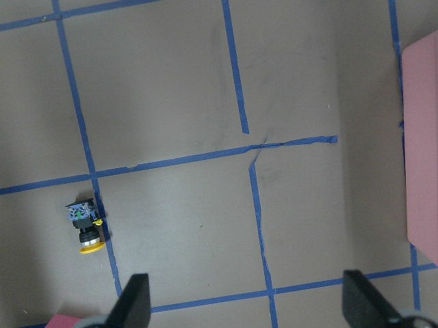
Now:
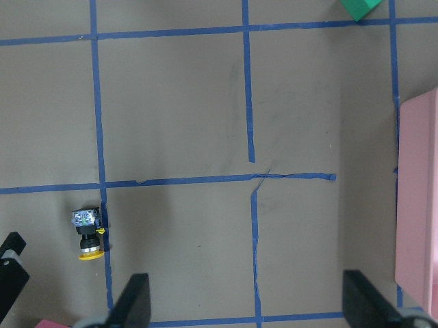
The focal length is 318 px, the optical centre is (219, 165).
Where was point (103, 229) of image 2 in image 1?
[101, 220]
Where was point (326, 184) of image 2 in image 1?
[327, 147]
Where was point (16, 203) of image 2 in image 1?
[8, 204]
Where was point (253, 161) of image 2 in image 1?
[247, 132]
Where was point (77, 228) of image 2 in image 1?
[74, 222]
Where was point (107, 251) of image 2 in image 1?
[108, 240]
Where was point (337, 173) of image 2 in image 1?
[338, 135]
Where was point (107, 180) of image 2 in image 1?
[96, 169]
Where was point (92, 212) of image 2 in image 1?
[85, 204]
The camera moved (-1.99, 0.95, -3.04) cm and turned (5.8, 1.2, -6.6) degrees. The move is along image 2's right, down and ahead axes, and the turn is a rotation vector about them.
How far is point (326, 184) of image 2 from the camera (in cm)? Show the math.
Match in image 1: (327, 147)
Lens distortion: small
With the camera's turn undone = (327, 147) rotated by (-5.8, -1.2, 6.6) degrees = (319, 191)
Shift in x = 319 − 326 = -7 px, too small to triangulate
Depth ≈ 51.9 cm
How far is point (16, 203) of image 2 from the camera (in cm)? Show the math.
Match in image 1: (8, 204)
Lens distortion: small
With the camera's turn undone = (8, 204) rotated by (-5.8, -1.2, 6.6) degrees = (-10, 212)
Shift in x = -10 − 16 = -26 px
Pixels from centre = -10 − 219 = -229 px
Depth = (focal length × move right − pixels from centre × move ahead) / shift = (318 × (-1.99) − (-229) × (-3.04)) / (-26) = (-632.82 − 696.16) / (-26) = -1328.98 / (-26) = 51.1 cm
